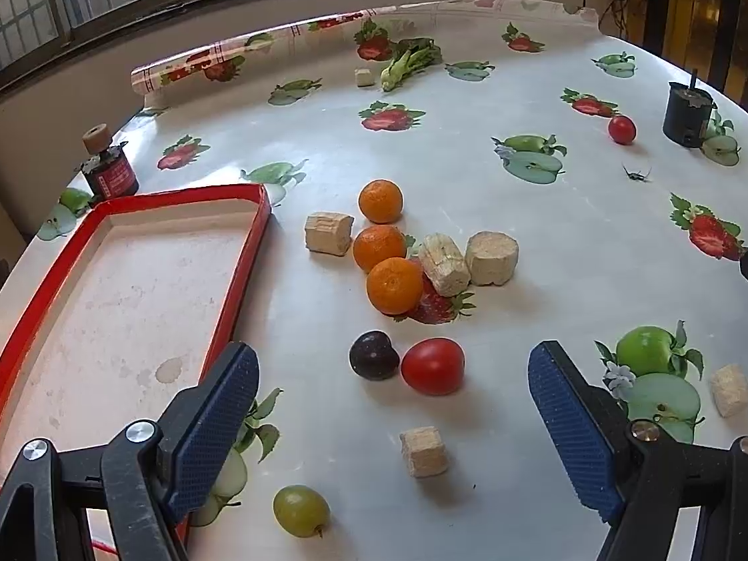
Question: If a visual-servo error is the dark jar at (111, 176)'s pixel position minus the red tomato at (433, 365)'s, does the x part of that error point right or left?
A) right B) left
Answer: B

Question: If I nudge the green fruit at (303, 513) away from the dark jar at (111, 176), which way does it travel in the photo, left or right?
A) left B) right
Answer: B

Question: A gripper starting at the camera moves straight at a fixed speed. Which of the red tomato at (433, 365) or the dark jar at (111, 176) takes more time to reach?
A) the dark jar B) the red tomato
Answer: A

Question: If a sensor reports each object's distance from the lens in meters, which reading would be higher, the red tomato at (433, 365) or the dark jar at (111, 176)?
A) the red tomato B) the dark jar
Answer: B

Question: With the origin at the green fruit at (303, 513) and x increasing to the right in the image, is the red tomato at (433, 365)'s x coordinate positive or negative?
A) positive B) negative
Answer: A

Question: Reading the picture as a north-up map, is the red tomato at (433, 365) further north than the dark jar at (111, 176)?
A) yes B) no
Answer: B

